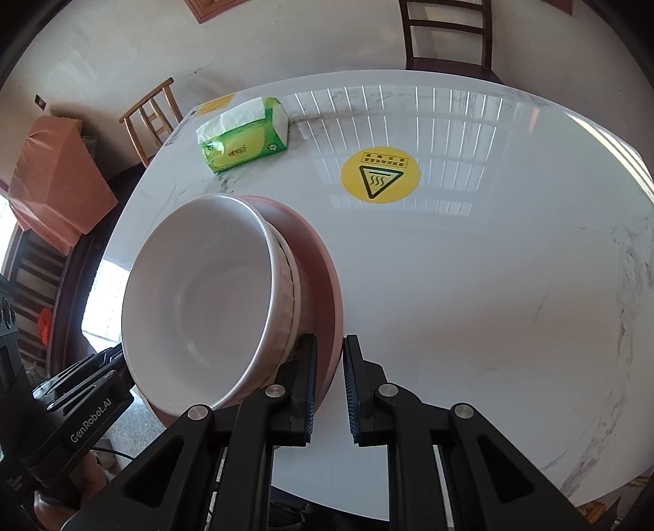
### Estimate the true distance between the white bowl at (x=204, y=294) and the pink plate at (x=324, y=266). [cm]
8.6 centimeters

### What distance separates the round yellow hot-surface sticker at (x=379, y=174) from the camera (cm)?
28.5 centimeters

### Find the distance between the green tissue pack at (x=245, y=138) and the camera. [cm]
31.1 centimeters

